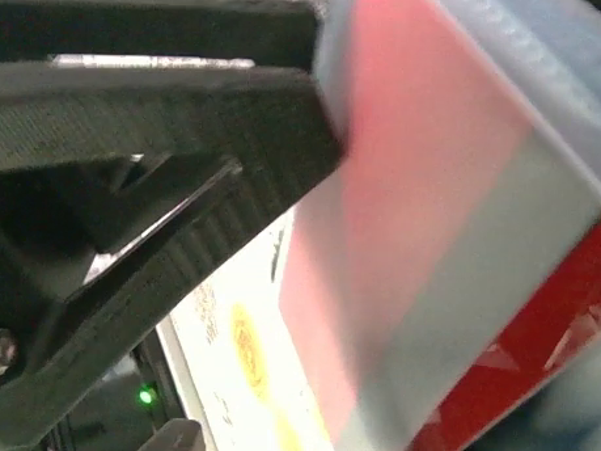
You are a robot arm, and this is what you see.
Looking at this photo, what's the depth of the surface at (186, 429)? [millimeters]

85 millimeters

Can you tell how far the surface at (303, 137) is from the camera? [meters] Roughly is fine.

0.08 meters

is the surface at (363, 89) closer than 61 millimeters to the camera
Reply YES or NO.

NO

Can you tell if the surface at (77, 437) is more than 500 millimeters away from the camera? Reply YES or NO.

NO

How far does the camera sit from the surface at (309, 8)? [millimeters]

104 millimeters

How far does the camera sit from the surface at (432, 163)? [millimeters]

67 millimeters

